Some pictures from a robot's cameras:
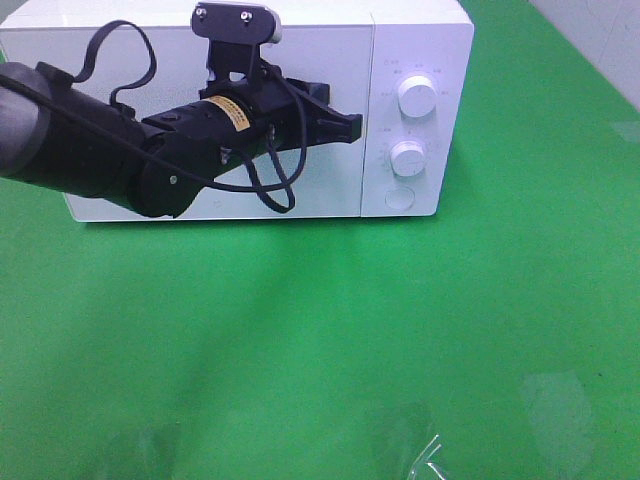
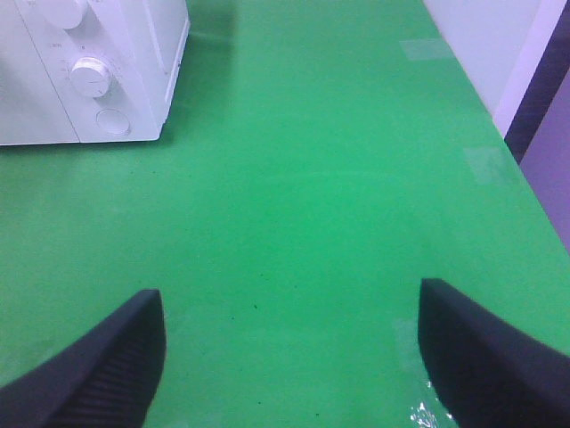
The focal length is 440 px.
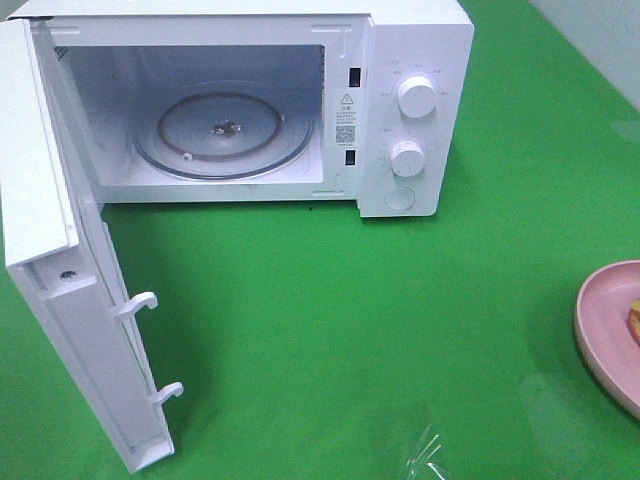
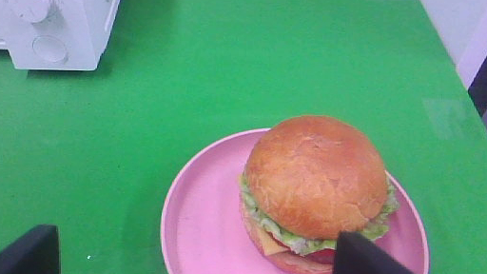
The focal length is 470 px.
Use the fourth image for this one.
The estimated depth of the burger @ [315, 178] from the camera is 30.1 centimetres.
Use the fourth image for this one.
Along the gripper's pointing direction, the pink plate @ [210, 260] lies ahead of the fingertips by 20.2 centimetres.
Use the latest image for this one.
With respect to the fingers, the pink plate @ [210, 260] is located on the right.
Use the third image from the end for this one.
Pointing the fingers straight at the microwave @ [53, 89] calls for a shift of 23.4 centimetres to the left and 1.0 centimetres up.
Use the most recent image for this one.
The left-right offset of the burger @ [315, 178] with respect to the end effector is 7.5 centimetres to the right.
